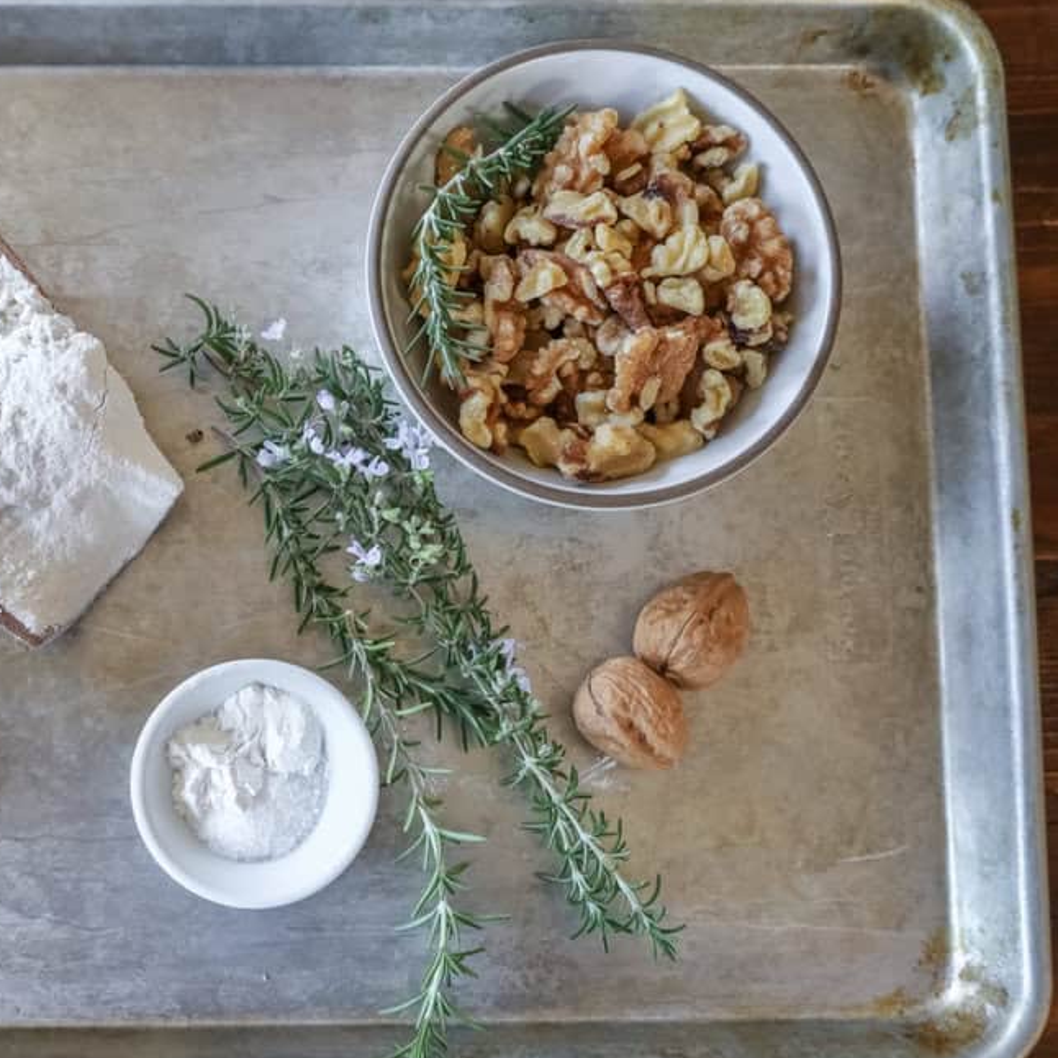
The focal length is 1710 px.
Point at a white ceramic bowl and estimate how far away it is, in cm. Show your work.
Pixel: (624, 95)
Edges: (421, 120), (806, 398)
Apparent size = sqrt((806 - 421)^2 + (398 - 120)^2) = 475 px
True size ≈ 13.2 cm
Depth = focal length * true size / apparent size = 1710 * 13.2 / 475 = 47.5 cm
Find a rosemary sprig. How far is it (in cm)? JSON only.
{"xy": [438, 613], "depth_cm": 49.0}
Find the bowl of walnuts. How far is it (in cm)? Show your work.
Pixel: (601, 277)
Edges: (402, 143), (801, 403)
Apparent size = sqrt((801 - 402)^2 + (403 - 143)^2) = 476 px
True size ≈ 13.4 cm
Depth = focal length * true size / apparent size = 1710 * 13.4 / 476 = 48.1 cm
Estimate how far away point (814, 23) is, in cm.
51.9
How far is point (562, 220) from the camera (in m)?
0.48
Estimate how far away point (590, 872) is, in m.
0.48
